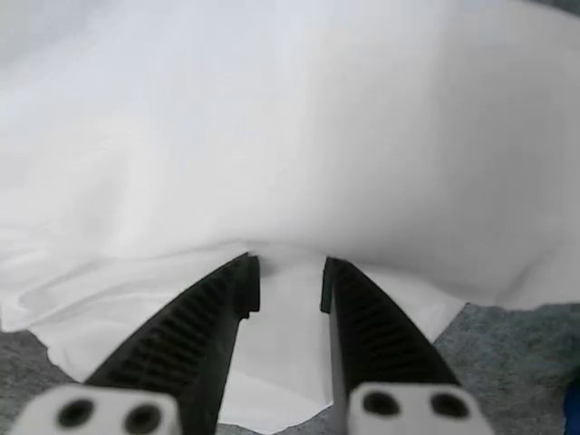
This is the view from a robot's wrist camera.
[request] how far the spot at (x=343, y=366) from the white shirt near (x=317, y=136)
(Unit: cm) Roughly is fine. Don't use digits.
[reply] Six centimetres
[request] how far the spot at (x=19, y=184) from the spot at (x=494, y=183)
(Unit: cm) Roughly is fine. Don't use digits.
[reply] Fourteen centimetres
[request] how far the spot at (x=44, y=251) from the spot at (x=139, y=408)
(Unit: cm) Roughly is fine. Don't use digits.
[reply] Eight centimetres
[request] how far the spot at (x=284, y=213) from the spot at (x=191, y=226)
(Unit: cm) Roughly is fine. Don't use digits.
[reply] Three centimetres
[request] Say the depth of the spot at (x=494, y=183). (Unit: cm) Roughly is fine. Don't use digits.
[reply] Twelve centimetres
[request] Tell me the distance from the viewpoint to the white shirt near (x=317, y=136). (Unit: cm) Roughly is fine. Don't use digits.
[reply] Eleven centimetres
